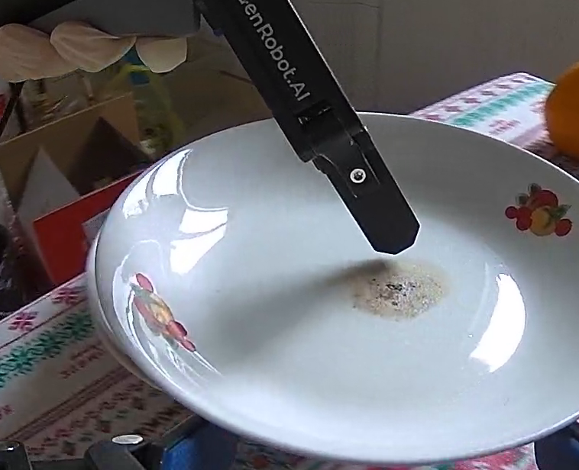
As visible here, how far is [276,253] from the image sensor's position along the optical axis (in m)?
0.190

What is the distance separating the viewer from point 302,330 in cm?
16.6

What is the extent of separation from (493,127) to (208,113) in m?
1.465

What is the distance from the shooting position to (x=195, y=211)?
191mm

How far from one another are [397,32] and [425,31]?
8.4cm

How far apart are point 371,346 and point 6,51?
169 mm

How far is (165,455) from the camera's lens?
3.96 inches

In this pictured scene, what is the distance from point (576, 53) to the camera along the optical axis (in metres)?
0.970

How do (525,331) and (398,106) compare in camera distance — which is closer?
(525,331)

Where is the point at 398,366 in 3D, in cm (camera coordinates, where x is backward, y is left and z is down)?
(-15.4, -3.0, 3.7)

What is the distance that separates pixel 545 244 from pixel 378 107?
1.296m

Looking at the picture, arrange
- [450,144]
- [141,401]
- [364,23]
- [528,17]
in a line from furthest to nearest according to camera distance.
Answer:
[364,23] → [528,17] → [141,401] → [450,144]

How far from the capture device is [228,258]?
18.6 centimetres

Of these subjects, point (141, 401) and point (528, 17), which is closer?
point (141, 401)

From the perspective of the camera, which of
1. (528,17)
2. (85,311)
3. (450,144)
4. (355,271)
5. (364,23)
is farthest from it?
(364,23)

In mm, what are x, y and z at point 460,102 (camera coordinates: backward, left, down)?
(-487, -151, -121)

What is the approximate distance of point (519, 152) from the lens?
0.202 m

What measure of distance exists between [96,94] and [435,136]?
1.244 metres

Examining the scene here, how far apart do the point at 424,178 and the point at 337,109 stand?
78 mm

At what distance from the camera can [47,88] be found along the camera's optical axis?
5.174 feet

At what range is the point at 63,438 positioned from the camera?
0.746 feet

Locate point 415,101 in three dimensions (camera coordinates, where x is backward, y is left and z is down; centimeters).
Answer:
(-133.1, -29.8, -32.6)

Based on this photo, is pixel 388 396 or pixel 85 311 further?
pixel 85 311
